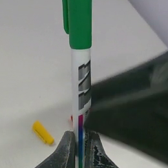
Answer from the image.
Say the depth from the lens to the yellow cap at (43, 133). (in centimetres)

about 37.6 centimetres

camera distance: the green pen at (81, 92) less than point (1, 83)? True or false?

true

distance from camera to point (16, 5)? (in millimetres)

about 575 millimetres

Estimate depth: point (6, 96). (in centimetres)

about 40.3 centimetres

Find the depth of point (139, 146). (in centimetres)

about 12.6 centimetres

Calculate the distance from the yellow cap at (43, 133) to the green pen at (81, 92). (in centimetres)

about 26.3 centimetres

